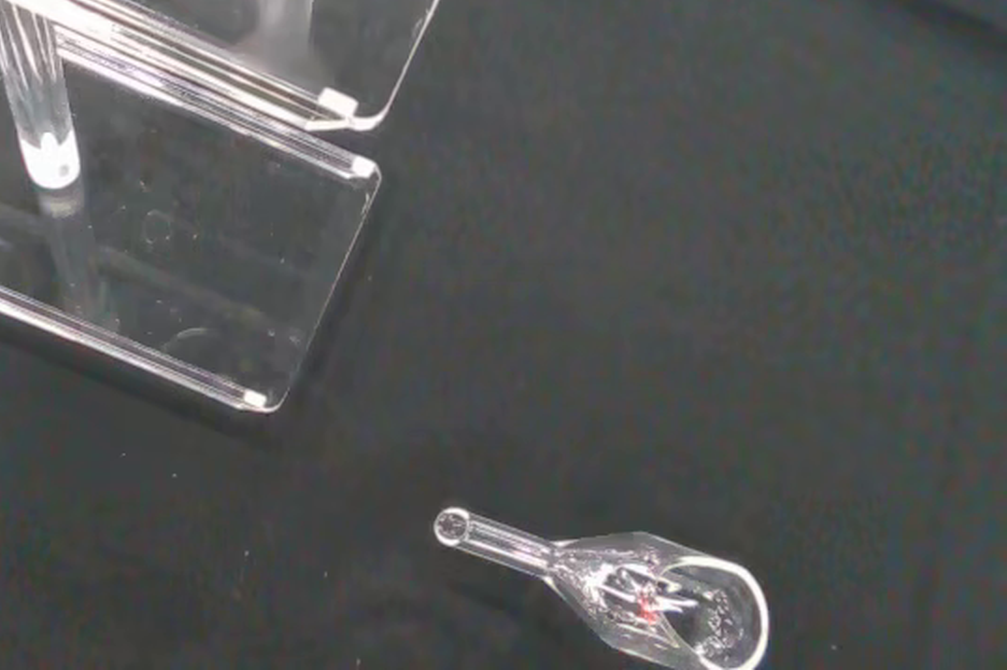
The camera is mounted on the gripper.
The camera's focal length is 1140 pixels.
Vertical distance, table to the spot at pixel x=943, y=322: 0 mm.
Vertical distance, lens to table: 364 mm.
